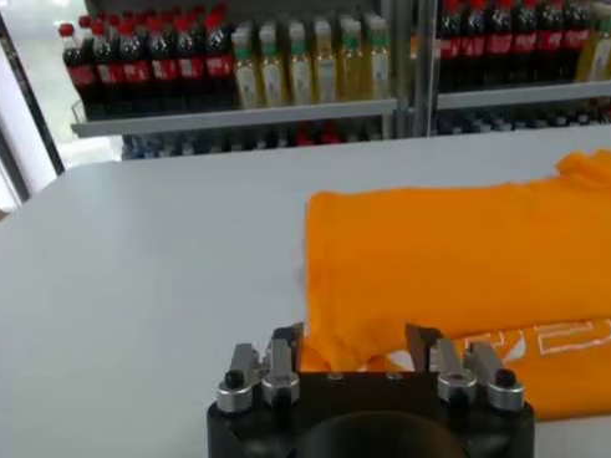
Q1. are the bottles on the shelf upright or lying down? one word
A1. upright

Q2. Need to know the nearer one: the spot at column 59, row 269 or the spot at column 518, row 261.
A2. The spot at column 518, row 261 is closest.

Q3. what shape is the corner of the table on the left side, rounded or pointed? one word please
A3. rounded

Q4. How much distance lies between the spot at column 67, row 93 and the spot at column 26, row 432, point to point?
A4. Just about 178.7 cm.

Q5. From the camera's point of view, is the spot at column 360, row 196 more than 79 cm away? True or false?
A5. false

Q6. How far off is the spot at column 192, row 66 from the spot at column 518, row 261?
A6. Best guess: 98.8 cm.

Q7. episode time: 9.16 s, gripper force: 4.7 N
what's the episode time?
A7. 9.16 s

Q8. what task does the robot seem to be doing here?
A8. it seems to be folding or handling an orange cloth on a table.

